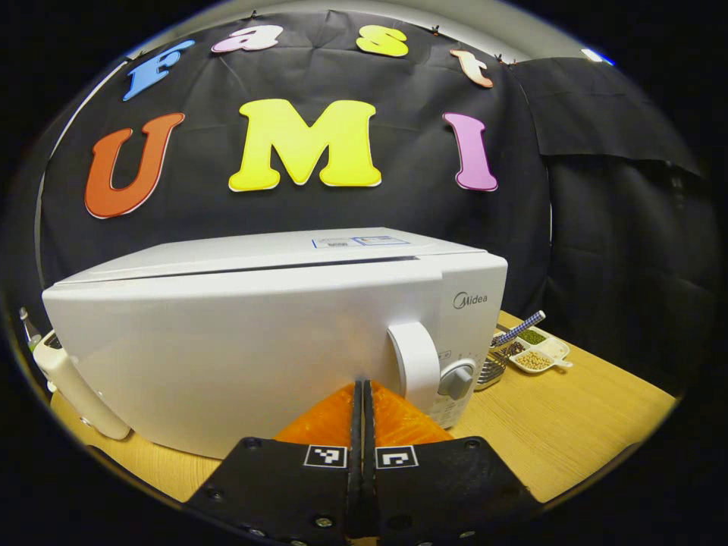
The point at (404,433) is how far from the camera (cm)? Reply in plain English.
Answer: Looking through the camera, the point at (404,433) is about 8.0 cm away.
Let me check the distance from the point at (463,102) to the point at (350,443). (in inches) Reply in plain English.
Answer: The distance of the point at (463,102) from the point at (350,443) is about 34.9 in.
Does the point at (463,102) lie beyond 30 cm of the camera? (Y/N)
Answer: Y
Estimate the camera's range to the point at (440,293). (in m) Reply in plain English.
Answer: The depth of the point at (440,293) is 0.140 m.
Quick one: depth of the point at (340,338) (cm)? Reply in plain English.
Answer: Measured from the camera, the point at (340,338) is 12.8 cm away.
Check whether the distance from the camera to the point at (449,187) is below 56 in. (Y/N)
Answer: Y
